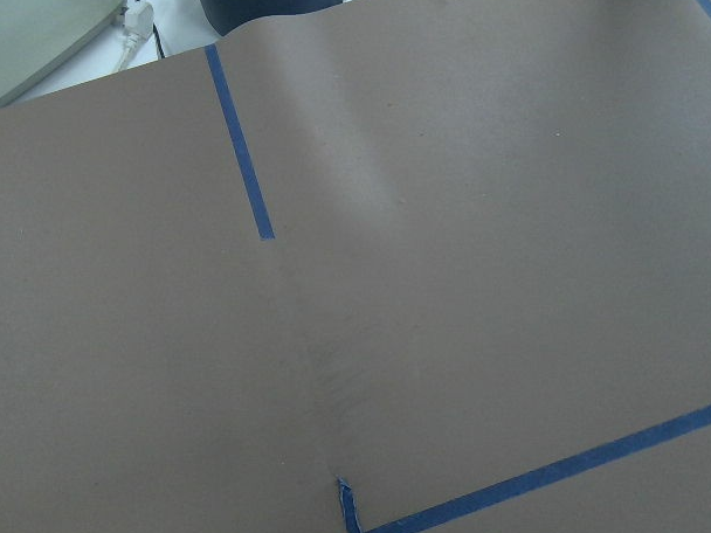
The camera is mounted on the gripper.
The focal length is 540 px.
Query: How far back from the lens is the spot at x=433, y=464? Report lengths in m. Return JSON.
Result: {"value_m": 0.330}
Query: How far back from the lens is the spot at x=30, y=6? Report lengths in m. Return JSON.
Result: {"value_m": 0.517}
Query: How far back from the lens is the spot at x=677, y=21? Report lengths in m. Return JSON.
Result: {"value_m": 0.445}
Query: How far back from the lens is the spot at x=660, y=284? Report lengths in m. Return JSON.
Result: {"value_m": 0.363}
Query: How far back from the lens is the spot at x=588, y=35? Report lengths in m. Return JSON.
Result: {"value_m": 0.445}
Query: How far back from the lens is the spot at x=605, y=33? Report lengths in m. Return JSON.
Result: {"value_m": 0.445}
